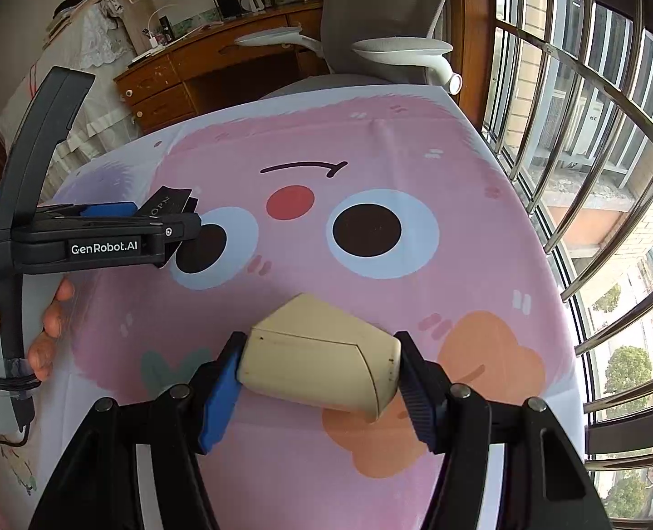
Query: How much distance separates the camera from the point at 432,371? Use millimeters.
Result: Approximately 85 mm
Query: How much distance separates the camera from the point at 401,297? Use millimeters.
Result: Approximately 141 mm
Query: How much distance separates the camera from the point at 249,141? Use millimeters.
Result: Approximately 248 mm
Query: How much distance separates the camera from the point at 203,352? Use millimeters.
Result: Approximately 139 mm
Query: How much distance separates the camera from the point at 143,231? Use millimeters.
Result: Approximately 139 mm
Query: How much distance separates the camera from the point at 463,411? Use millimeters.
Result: Approximately 62 mm
